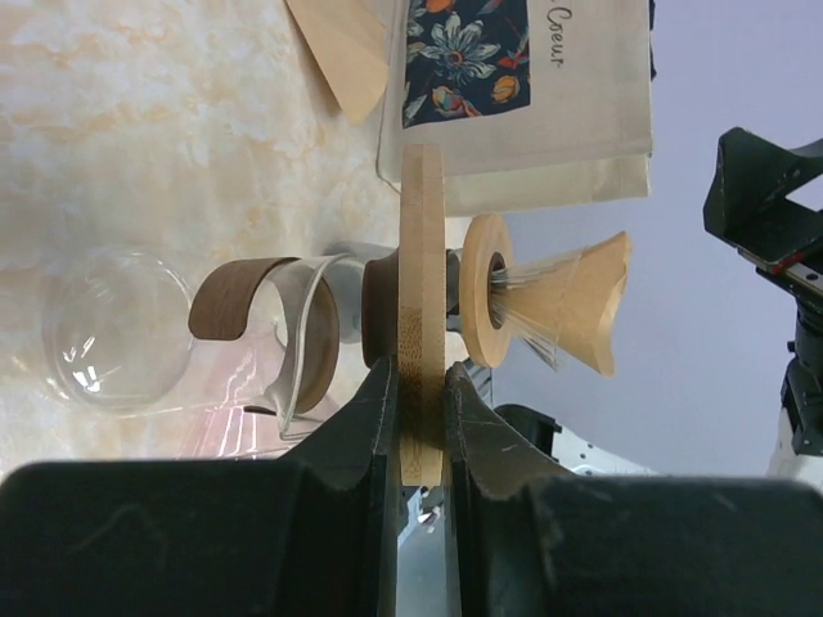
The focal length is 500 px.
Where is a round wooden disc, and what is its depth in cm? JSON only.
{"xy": [486, 243], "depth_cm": 36.8}
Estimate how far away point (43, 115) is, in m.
0.22
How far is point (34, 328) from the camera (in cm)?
21.8
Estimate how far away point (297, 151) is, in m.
0.39
